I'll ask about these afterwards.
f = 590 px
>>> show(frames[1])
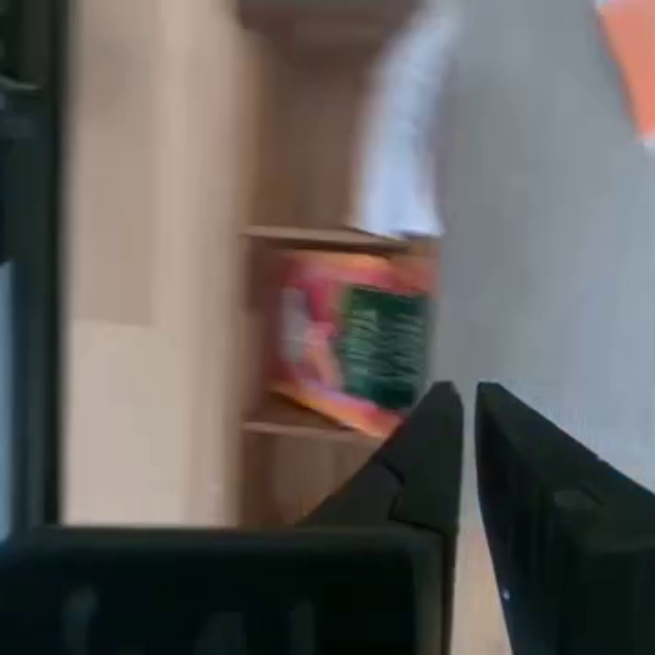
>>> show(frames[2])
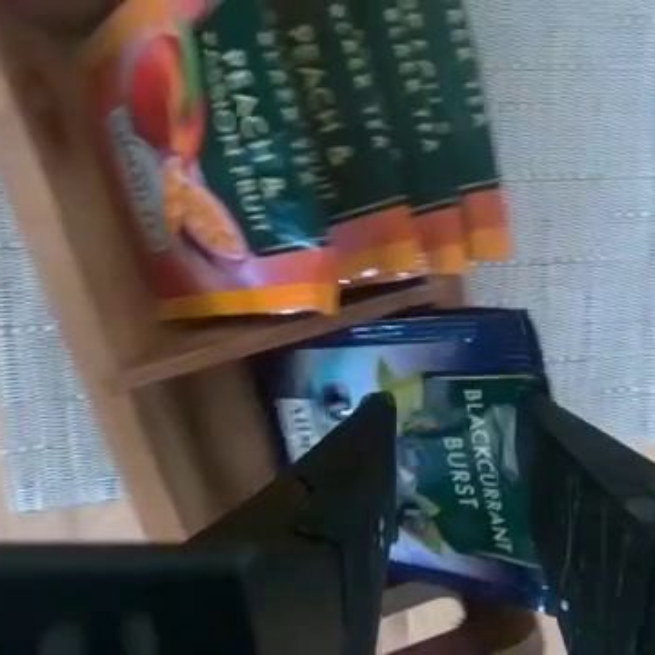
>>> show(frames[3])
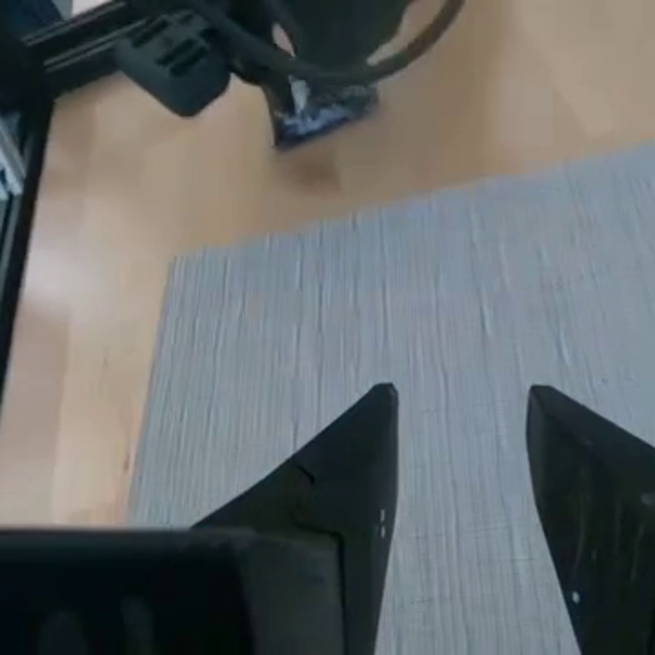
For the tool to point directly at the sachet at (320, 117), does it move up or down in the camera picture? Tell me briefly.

Needs to go up.

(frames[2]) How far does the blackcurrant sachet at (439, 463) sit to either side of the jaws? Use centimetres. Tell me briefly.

0.4cm left, roughly.

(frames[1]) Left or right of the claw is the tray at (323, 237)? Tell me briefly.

Should be left.

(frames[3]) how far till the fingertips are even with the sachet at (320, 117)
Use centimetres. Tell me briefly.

Around 31.0cm forward.

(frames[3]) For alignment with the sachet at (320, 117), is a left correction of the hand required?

Yes.

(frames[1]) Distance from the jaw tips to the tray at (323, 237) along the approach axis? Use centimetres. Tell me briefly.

Close to 12.8cm.

